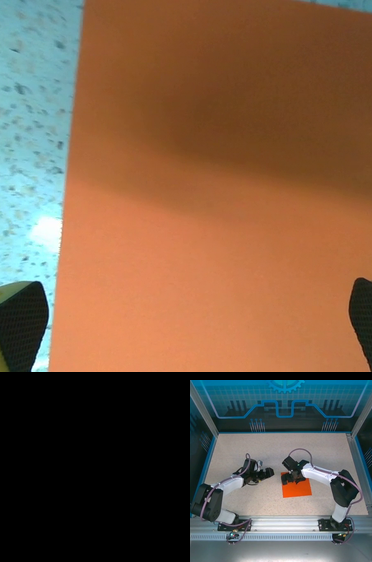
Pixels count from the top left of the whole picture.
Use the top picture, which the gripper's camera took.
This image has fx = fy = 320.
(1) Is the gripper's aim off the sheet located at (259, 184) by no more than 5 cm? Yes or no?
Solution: Yes.
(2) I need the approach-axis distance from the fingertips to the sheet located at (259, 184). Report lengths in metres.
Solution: 0.056 m.
